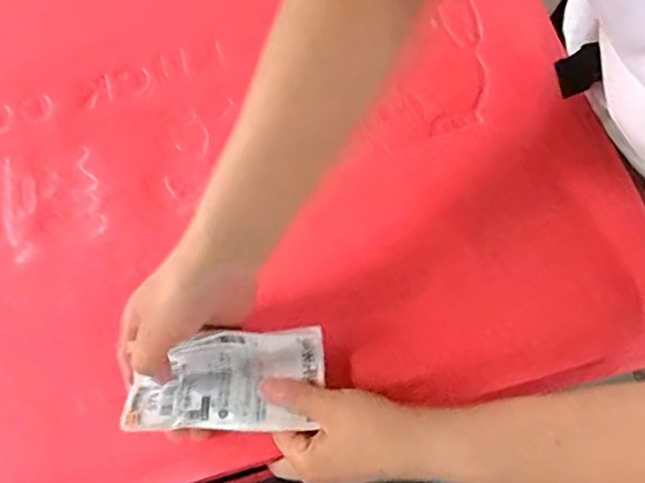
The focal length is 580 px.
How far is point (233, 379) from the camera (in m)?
0.374
